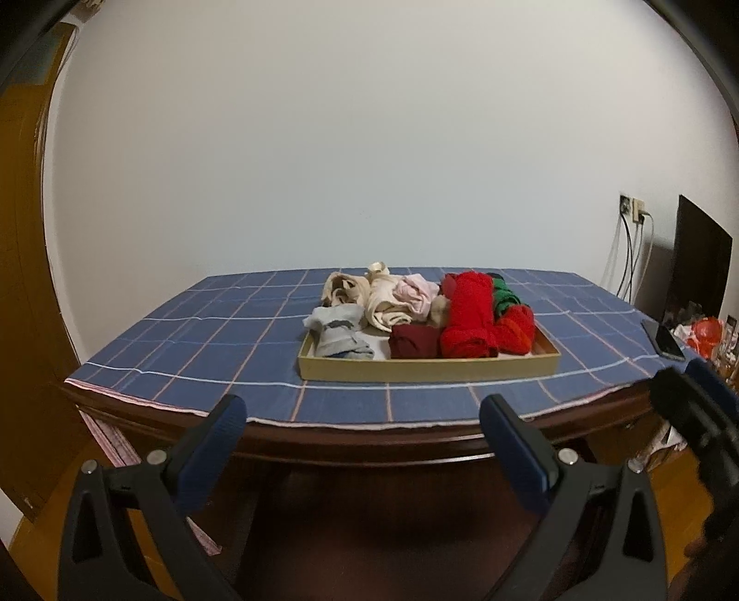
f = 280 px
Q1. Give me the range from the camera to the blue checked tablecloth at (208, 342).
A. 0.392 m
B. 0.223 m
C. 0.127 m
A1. A. 0.392 m

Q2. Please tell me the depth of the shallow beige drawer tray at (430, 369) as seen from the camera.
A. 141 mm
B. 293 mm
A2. B. 293 mm

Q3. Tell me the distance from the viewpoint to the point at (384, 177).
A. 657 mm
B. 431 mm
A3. A. 657 mm

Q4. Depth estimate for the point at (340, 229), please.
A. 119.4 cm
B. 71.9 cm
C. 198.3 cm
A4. B. 71.9 cm

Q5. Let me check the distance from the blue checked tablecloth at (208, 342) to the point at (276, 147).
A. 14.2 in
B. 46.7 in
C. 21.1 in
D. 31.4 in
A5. C. 21.1 in

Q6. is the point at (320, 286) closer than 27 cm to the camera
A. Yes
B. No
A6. B. No

